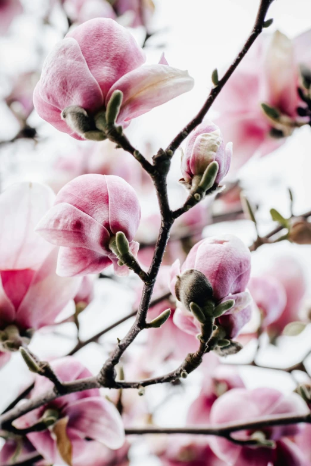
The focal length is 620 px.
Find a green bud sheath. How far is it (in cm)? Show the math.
Position in the image: (114, 106)
Edge pixels: (109, 124), (118, 90)
Size in the image = sqrt((118 - 109)^2 + (124 - 90)^2) = 35 px
Physical size: about 1.8 cm
Depth = focal length * physical size / size in the image = 620 * 1.8 / 35 = 31.9 cm
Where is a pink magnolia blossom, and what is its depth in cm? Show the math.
Position in the image: (102, 75)
Edge pixels: (40, 77), (187, 72)
Size in the image = sqrt((187 - 40)^2 + (77 - 72)^2) = 147 px
Physical size: about 8.0 cm
Depth = focal length * physical size / size in the image = 620 * 8.0 / 147 = 33.7 cm
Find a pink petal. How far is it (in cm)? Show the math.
Position in the image: (149, 88)
Edge pixels: (106, 105), (187, 74)
Size in the image = sqrt((187 - 106)^2 + (105 - 74)^2) = 87 px
Physical size: about 4.8 cm
Depth = focal length * physical size / size in the image = 620 * 4.8 / 87 = 34.2 cm
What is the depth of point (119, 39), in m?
0.348
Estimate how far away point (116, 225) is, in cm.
35.8
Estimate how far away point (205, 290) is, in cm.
37.0
